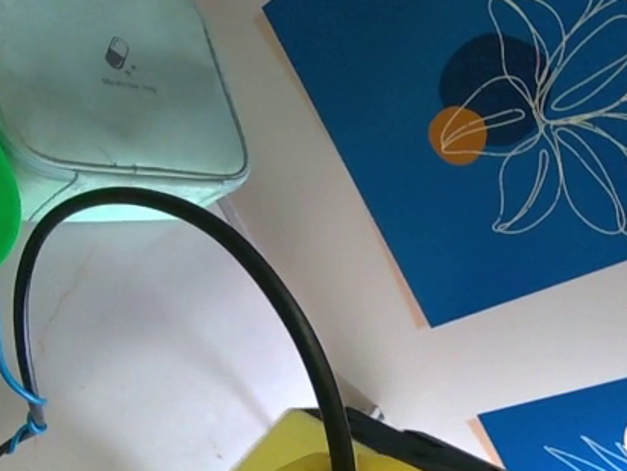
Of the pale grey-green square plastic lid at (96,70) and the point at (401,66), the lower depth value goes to the pale grey-green square plastic lid at (96,70).
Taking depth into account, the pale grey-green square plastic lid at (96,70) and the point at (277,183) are twenty-eight centimetres apart.
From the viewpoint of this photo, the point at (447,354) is seventy-one centimetres away.
